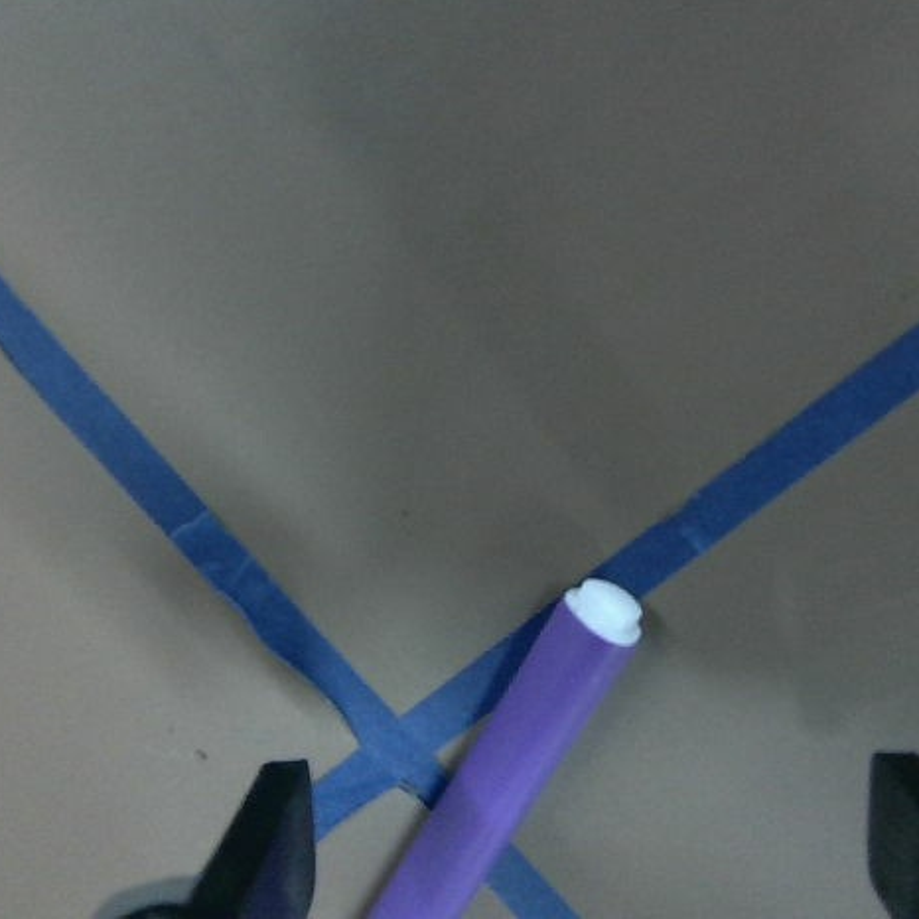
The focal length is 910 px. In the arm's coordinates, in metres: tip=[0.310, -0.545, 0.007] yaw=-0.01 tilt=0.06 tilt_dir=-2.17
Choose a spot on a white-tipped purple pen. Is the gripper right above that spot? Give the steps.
White-tipped purple pen: pixel (584, 643)
Where the gripper would land: (581, 732)
Offset right in the picture ≈ 0.000 m
Offset up in the picture ≈ 0.023 m
Picture right, in the arm's axes = (cos(yaw), sin(yaw)) = (cos(-0.01), sin(-0.01)) = (1.000, -0.010)
Picture up, in the arm's axes = (-sin(yaw), cos(yaw)) = (0.010, 1.000)
Move = offset right × picture right + offset up × picture up = 0.000 × (1.000, -0.010) + 0.023 × (0.010, 1.000) = (0.000, 0.023) m
New position = tip + move = (0.310, -0.545) + (0.000, 0.023) = (0.310, -0.522) m
Length of the move = √(0.000² + 0.023²) = 0.023 m
Lined up (within 0.02 m)? 0.023 ≥ 0.02, so no
